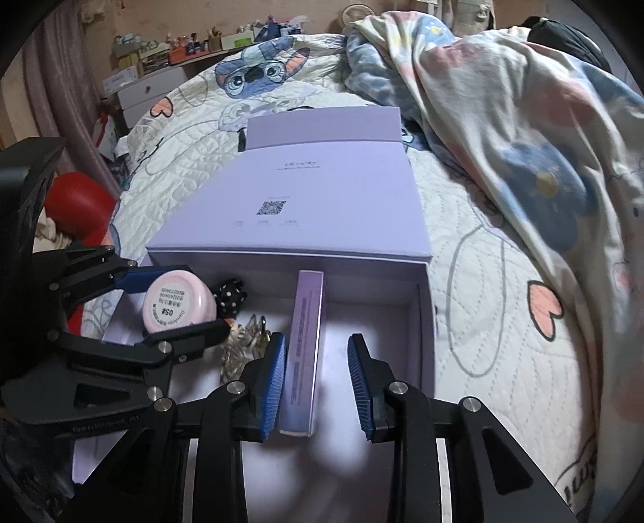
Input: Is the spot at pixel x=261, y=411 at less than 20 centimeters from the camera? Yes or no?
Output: Yes.
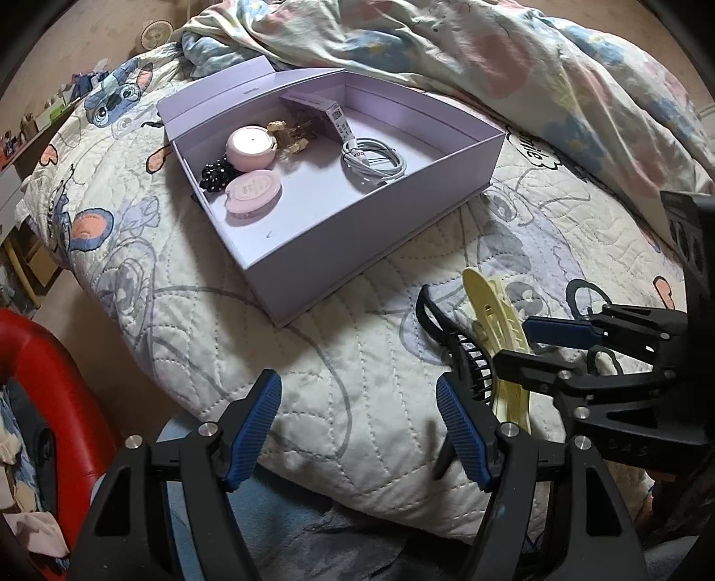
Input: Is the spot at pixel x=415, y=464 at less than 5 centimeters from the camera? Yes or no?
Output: No.
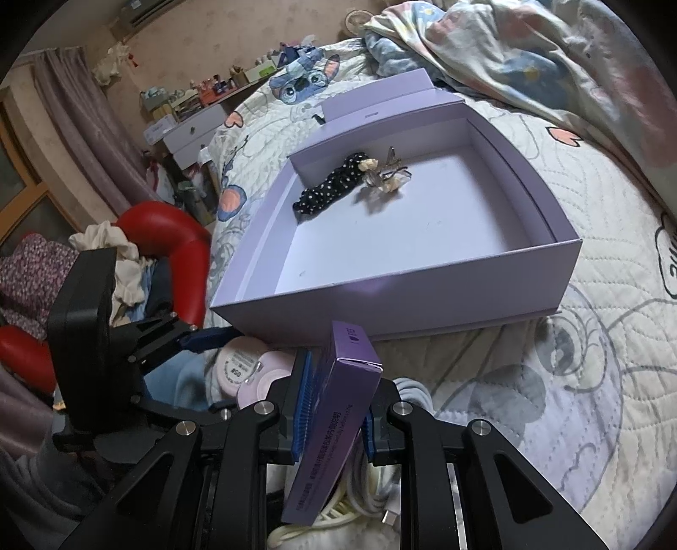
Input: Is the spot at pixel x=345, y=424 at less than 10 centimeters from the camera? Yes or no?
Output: Yes.
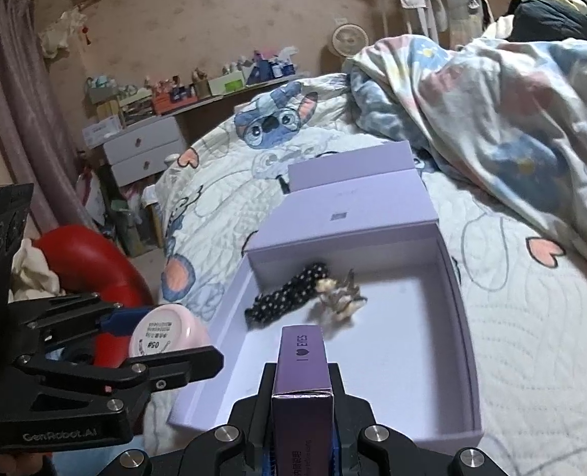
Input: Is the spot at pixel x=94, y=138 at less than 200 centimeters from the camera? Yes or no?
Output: Yes.
